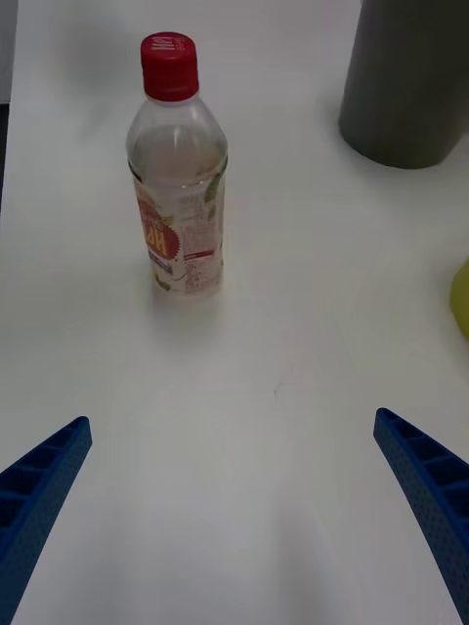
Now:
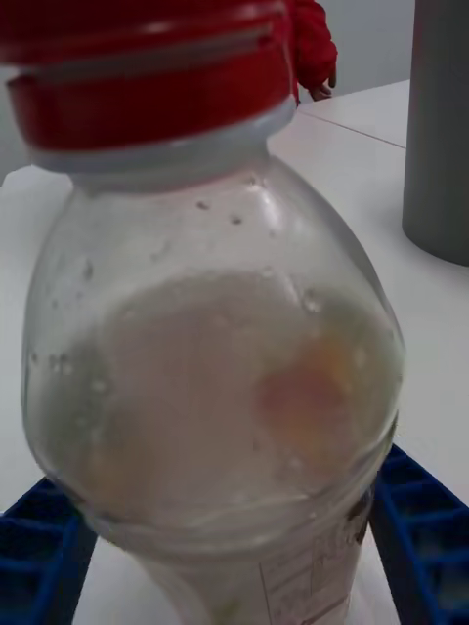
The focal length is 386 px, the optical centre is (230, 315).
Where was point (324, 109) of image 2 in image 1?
out of view
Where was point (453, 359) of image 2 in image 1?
[320, 204]
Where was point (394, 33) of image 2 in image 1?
out of view
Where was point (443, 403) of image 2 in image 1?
[302, 223]
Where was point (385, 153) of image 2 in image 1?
hidden
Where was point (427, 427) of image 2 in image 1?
[288, 232]
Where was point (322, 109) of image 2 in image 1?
out of view
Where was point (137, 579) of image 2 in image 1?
[132, 263]
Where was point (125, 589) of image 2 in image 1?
[127, 265]
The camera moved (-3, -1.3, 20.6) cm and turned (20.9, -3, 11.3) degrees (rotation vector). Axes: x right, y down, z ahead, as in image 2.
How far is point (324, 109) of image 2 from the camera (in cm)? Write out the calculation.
In image 1: out of view, so can't triangulate
Estimated depth ≈ 78.4 cm
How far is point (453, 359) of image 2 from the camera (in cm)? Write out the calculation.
In image 1: (320, 204)
Lens distortion: small
Without the rotation = (320, 204) rotated by (-20.9, 3, -11.3) degrees = (328, 330)
Disparity in x = 328 − 453 = -125 px
Pixels from centre = 328 − 230 = 98 px
Depth = (focal length × move right − pixels from centre × move ahead) / disparity = (386 × (-3) − 98 × 20.6) / (-125) = (-1158 − 2018.8) / (-125) = -3176.8 / (-125) = 25.4 cm
